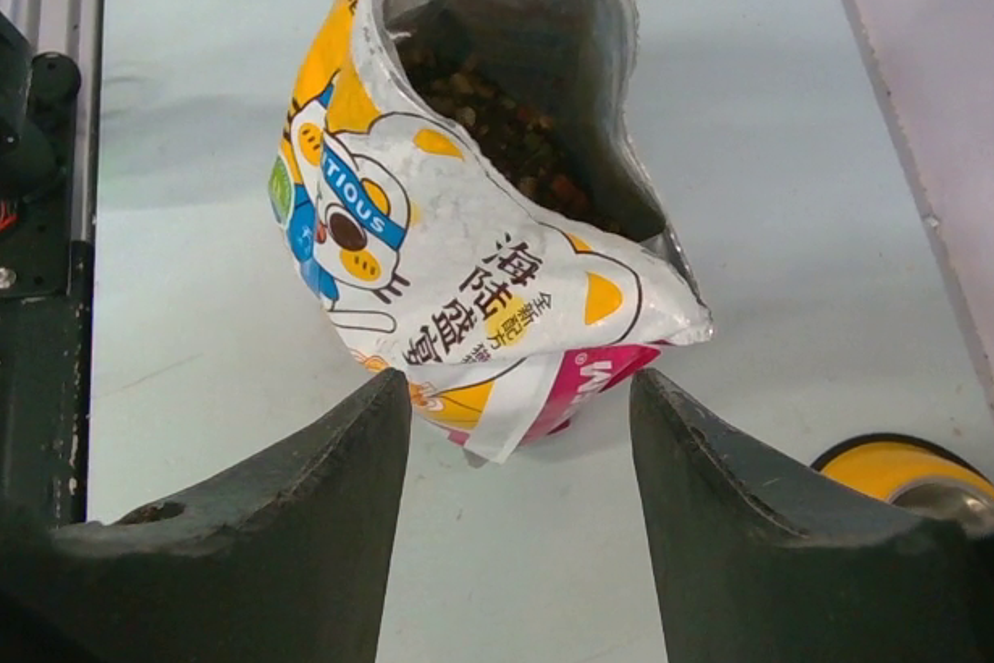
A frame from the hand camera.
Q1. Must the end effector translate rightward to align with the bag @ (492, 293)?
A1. no

